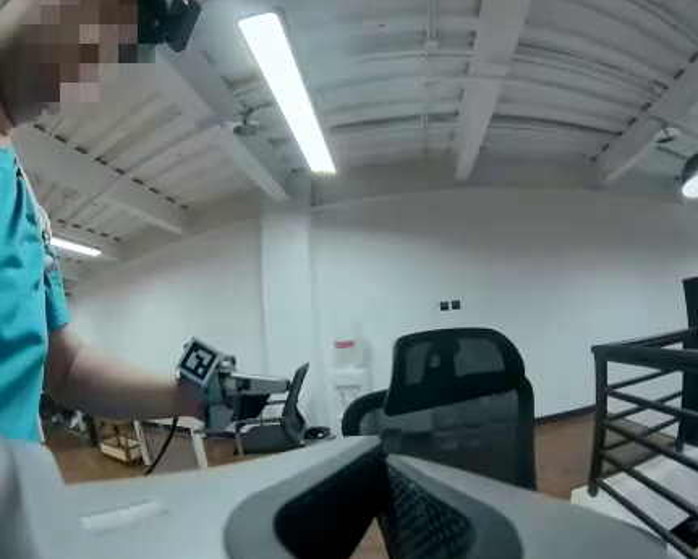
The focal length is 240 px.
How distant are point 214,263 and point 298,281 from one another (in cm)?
128.1

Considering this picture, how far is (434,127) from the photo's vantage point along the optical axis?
7.281ft

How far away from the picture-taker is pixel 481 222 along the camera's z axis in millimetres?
2553

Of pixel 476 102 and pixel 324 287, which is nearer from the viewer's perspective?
pixel 476 102

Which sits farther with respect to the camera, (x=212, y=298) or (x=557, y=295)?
(x=212, y=298)

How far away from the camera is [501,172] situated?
2567 millimetres

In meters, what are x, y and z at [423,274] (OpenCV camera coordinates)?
(0.813, -0.065, 2.612)

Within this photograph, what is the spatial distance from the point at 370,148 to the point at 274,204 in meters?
1.366

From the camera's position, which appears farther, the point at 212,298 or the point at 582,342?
the point at 212,298

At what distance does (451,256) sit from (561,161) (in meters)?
2.073

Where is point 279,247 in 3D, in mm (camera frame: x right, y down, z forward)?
(-839, -396, 2981)

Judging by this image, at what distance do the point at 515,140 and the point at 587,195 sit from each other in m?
1.240

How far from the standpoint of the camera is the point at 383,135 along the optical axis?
7.745ft

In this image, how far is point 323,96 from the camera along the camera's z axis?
6.294 ft

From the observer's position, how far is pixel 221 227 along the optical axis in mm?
3259

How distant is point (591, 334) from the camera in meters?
1.943

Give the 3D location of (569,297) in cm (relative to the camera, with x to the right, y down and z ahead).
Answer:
(247.4, 12.4, 211.0)

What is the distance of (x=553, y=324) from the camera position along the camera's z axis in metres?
2.119

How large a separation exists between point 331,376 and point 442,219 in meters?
2.179

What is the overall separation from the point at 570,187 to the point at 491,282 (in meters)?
1.748

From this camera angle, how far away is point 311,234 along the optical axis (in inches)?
117.96
